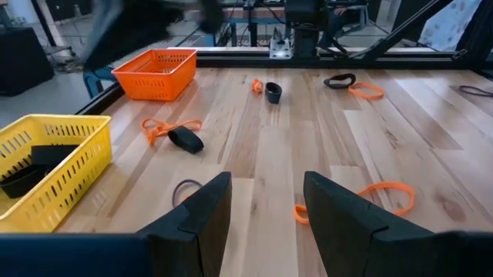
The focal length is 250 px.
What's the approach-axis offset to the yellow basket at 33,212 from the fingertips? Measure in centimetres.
I'd say 7.4 centimetres.
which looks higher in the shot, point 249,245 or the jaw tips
In the shot, the jaw tips appear higher than point 249,245.
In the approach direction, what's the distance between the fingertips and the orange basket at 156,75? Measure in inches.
Something like 13.4 inches.
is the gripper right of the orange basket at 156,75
yep
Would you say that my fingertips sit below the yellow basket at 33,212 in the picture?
Nope.
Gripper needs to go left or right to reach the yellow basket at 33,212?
Left, that's it.
